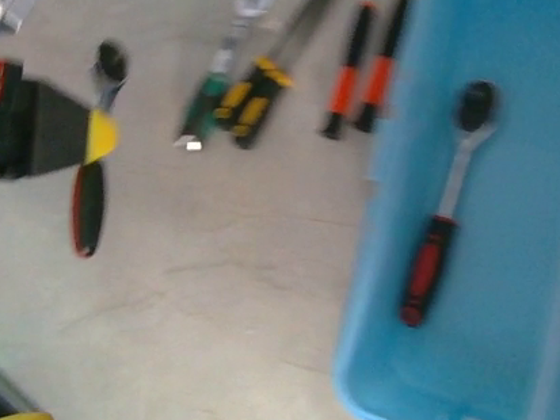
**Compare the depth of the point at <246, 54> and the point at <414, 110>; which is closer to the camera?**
the point at <414, 110>

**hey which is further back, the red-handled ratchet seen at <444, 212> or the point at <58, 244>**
the point at <58, 244>

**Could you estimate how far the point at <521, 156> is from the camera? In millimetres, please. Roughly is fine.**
~299 millimeters

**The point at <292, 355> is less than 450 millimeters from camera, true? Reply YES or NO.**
YES

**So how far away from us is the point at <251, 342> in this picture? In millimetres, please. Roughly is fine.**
~377 millimeters

